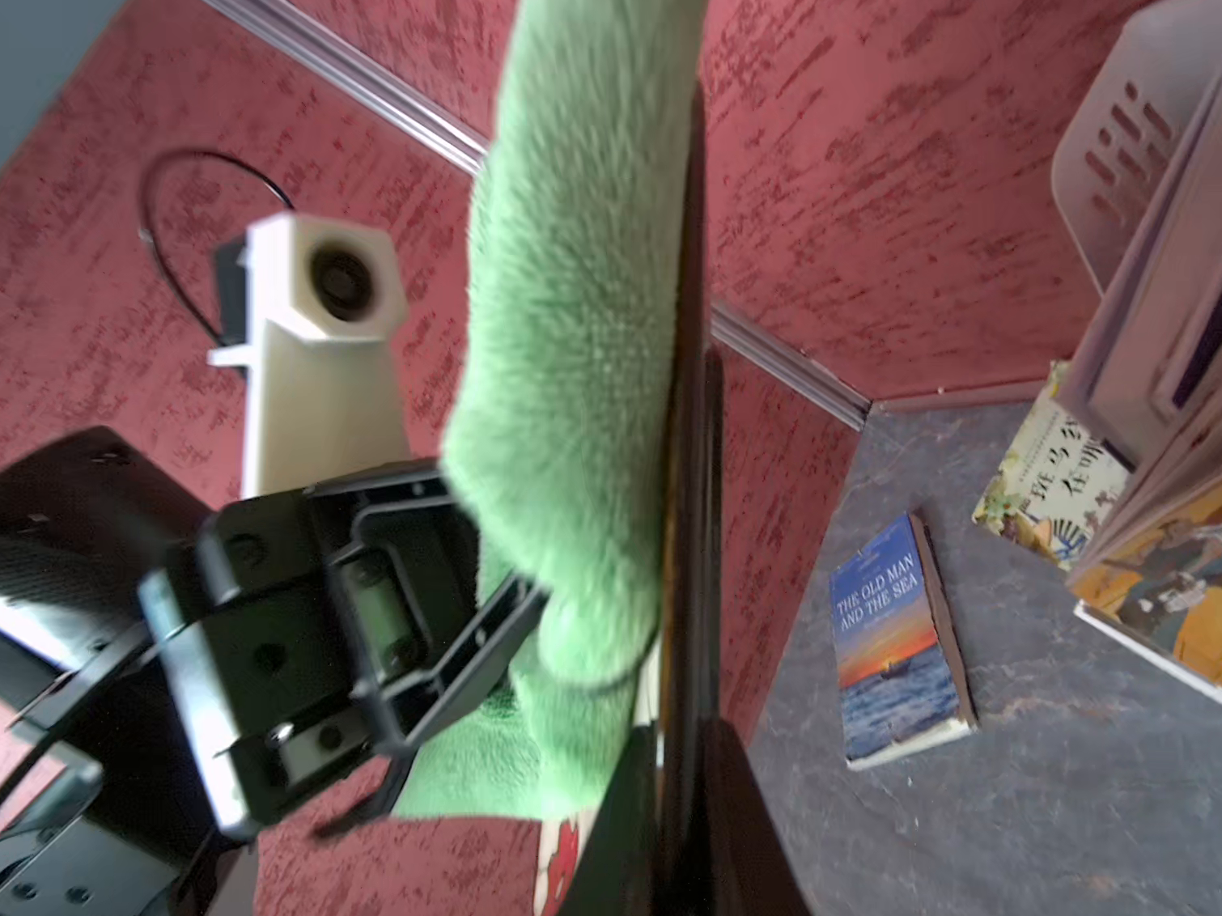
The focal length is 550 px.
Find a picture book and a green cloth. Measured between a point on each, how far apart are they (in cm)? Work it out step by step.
Picture book: pixel (907, 710), depth ~ 51.4 cm
Green cloth: pixel (557, 265), depth ~ 7.8 cm
Offset in the image plane ~ 35.0 cm
Depth offset = 51.4 - 7.8 = 43.6 cm
Straight-line distance = sqrt(offset in the image plane**2 + depth offset**2) = sqrt(35.0**2 + 43.6**2) = 55.9 cm
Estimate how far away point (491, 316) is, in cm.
8.0
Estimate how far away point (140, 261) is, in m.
0.55
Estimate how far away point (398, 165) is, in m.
0.63
